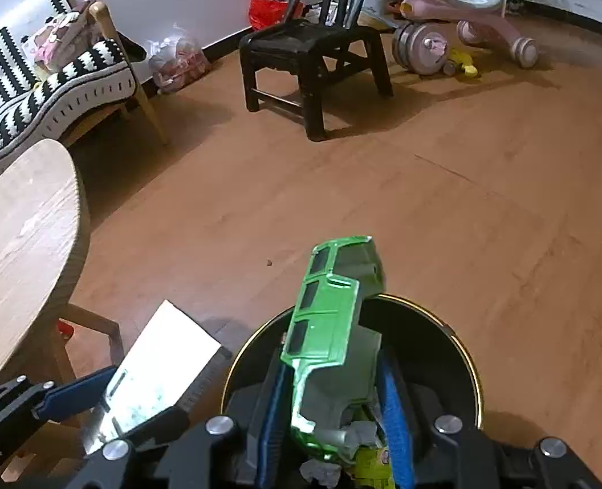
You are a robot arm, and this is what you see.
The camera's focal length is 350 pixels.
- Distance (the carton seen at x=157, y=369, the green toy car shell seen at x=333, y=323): 105 mm.
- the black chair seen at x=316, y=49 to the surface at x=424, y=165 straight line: 440 mm.
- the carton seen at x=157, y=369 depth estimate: 158 mm.
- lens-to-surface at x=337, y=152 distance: 963 mm.
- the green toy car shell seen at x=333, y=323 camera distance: 106 mm.
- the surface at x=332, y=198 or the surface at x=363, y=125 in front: The surface at x=332, y=198.
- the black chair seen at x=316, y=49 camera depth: 867 mm.
